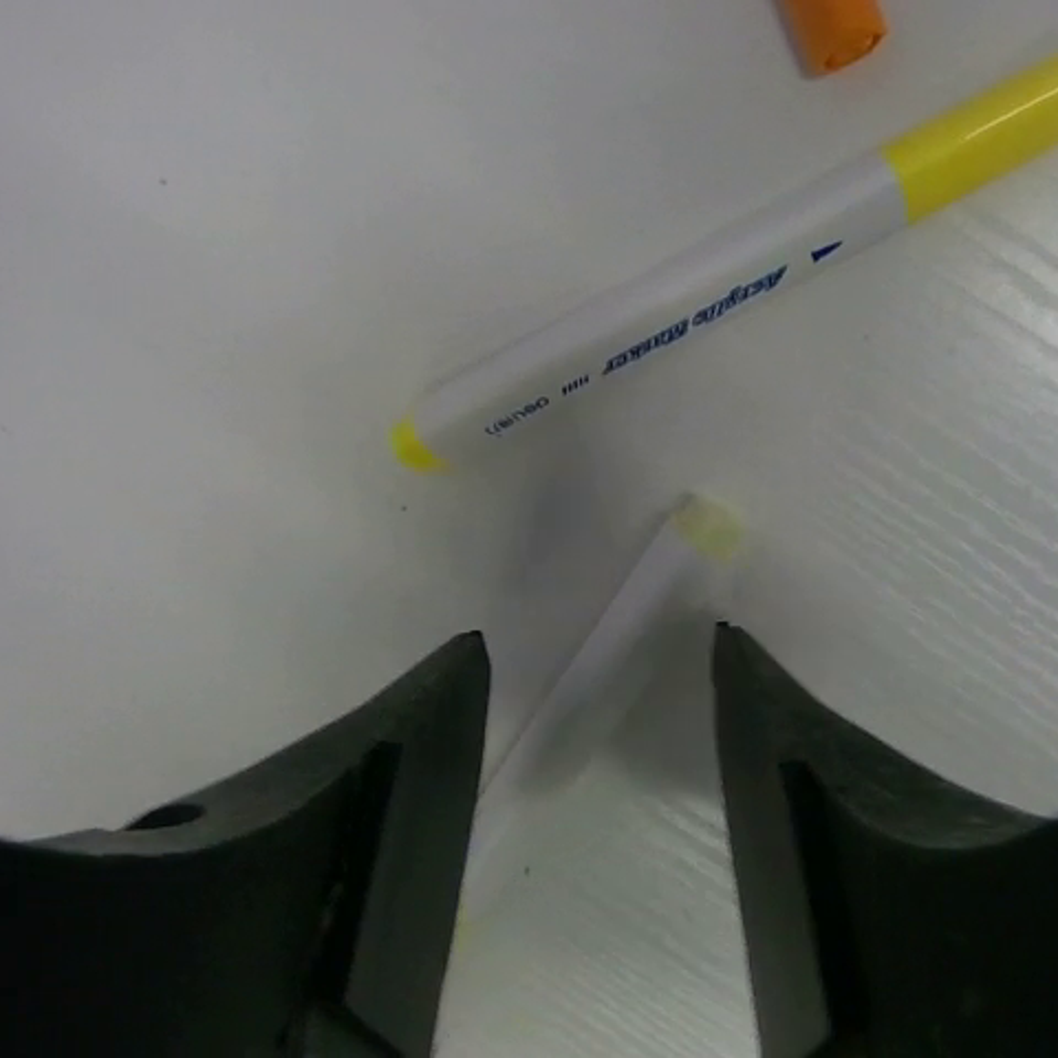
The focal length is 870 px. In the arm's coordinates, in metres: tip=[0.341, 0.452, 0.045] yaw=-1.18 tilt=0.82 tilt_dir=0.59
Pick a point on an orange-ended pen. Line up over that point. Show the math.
Orange-ended pen: pixel (834, 31)
Where the gripper would land: (607, 641)
Error right in the image ≈ 0.039 m
Error up in the image ≈ 0.095 m
Image right, in the arm's axes = (cos(yaw), sin(yaw)) = (cos(-1.18), sin(-1.18)) = (0.381, -0.925)
Image up, in the arm's axes = (-sin(yaw), cos(yaw)) = (0.925, 0.381)
Move = error right × image right + error up × image up = 0.039 × (0.381, -0.925) + 0.095 × (0.925, 0.381) = (0.103, 0.000) m
Target = tip + move = (0.341, 0.452) + (0.103, 0.000) = (0.444, 0.452) m
Distance to move = √(0.103² + 0.000²) = 0.103 m
Already lined up (within 0.02 m)? 0.103 ≥ 0.02, so no
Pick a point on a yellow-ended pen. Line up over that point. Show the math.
Yellow-ended pen: pixel (1039, 109)
Where the gripper would land: (607, 641)
Error right in the image ≈ 0.068 m
Error up in the image ≈ 0.081 m
Image right, in the arm's axes = (cos(yaw), sin(yaw)) = (cos(-1.18), sin(-1.18)) = (0.381, -0.925)
Image up, in the arm's axes = (-sin(yaw), cos(yaw)) = (0.925, 0.381)
Move = error right × image right + error up × image up = 0.068 × (0.381, -0.925) + 0.081 × (0.925, 0.381) = (0.101, -0.032) m
Target = tip + move = (0.341, 0.452) + (0.101, -0.032) = (0.442, 0.420) m
Distance to move = √(0.101² + (-0.032)²) = 0.106 m
Already lined up (within 0.02 m)? 0.106 ≥ 0.02, so no
